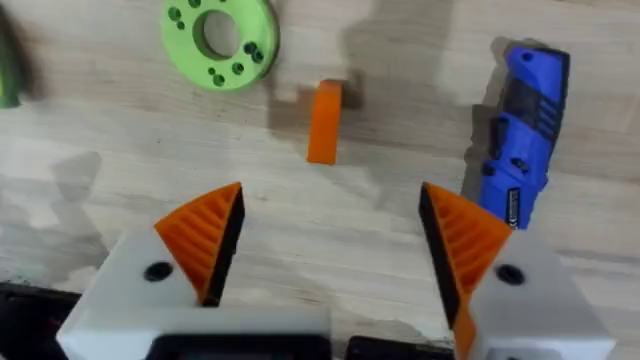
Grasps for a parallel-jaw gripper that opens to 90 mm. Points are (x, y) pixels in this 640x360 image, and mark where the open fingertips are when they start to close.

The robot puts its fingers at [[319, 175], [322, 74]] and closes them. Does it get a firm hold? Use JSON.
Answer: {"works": true}

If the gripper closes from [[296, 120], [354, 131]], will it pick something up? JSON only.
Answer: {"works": true}

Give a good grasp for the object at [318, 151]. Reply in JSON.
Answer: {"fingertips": [[297, 120], [353, 126]]}

